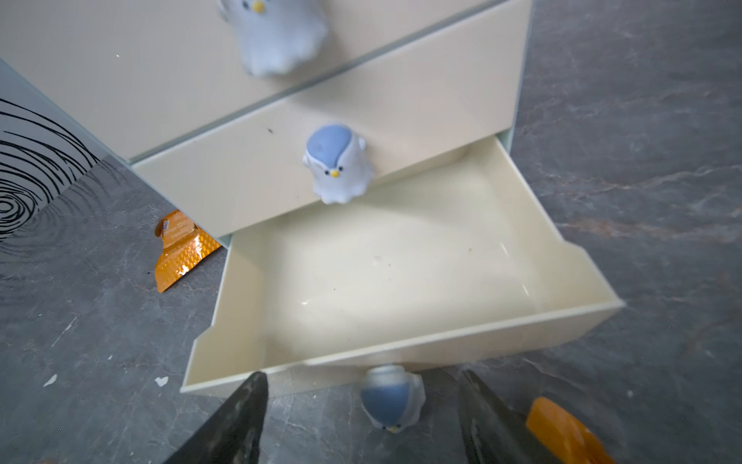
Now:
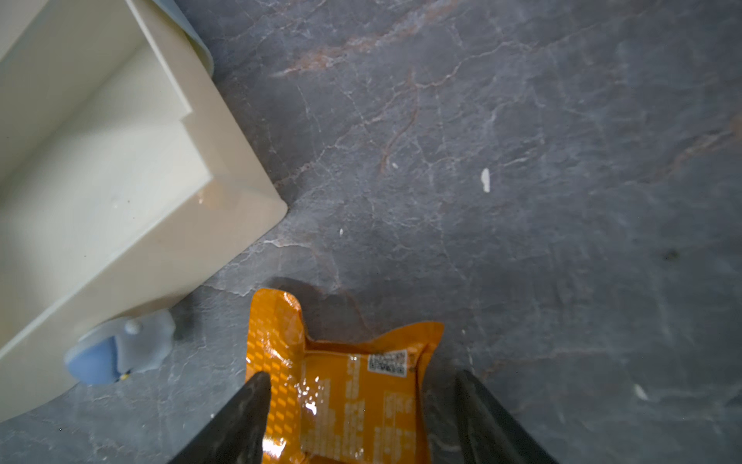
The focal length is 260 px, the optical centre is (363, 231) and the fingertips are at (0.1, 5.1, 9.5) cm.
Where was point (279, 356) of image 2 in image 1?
out of view
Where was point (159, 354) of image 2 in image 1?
[411, 420]
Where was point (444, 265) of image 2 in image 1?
out of view
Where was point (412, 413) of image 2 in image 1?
out of view
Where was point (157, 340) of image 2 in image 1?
[417, 405]
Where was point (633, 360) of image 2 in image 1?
out of view
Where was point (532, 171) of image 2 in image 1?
out of view
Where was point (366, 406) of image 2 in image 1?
out of view
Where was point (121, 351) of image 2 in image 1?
[409, 402]
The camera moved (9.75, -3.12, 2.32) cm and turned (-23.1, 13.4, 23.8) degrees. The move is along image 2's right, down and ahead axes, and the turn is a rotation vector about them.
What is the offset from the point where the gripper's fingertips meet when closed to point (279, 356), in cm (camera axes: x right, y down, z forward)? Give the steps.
Match in image 1: out of view, so can't triangulate
Estimated depth ≈ 9.7 cm
Right of the camera ≈ -3.1 cm
Down from the camera ≈ 4.4 cm
Offset = (right, down, depth) - fingertips = (-3.1, 4.4, 9.7) - (0.1, 5.1, 9.5) = (-3.2, -0.7, 0.2) cm
Between the fingers? maybe
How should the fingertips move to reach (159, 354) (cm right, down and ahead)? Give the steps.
Match in image 1: (411, 420)
Lens distortion: small
With the camera's turn undone = (411, 420) rotated by (23.1, -13.4, -23.8) degrees = (387, 273)
Disparity in x = 387 - 159 = 228 px
Pixels from centre = 387 - 363 = 24 px
Depth = (focal length * move right - pixels from centre * move ahead) / disparity = (260 * 9.75 - 24 * 2.32) / 228 = (2535 - 55.68) / 228 = 2479.32 / 228 = 10.9 cm
Right of the camera ≈ -8.6 cm
Down from the camera ≈ 4.8 cm
Offset = (right, down, depth) - fingertips = (-8.6, 4.8, 10.9) - (0.1, 5.1, 9.5) = (-8.7, -0.3, 1.4) cm
Between the fingers? no
